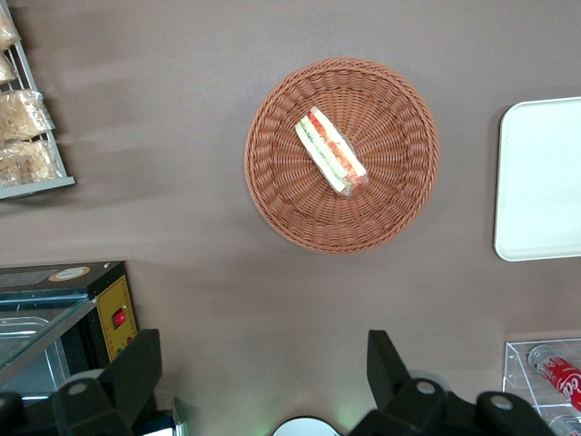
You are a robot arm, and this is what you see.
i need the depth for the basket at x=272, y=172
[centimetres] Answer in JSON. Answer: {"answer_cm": 58.1}
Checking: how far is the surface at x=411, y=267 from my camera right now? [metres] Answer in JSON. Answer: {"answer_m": 0.629}
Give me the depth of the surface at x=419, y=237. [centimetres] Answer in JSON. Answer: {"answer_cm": 61.5}
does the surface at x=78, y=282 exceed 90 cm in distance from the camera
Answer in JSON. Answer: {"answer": false}
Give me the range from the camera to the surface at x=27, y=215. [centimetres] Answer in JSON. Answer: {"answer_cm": 62.8}
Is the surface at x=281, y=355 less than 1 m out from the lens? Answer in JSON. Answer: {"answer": true}
